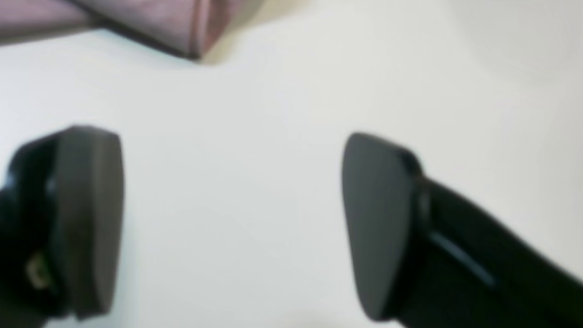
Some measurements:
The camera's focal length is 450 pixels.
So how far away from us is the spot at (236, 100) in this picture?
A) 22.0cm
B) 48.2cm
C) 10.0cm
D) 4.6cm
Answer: A) 22.0cm
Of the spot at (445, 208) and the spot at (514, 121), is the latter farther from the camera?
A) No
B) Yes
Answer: B) Yes
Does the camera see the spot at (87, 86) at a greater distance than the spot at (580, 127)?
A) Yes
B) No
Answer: B) No
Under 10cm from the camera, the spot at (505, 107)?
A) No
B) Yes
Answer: A) No
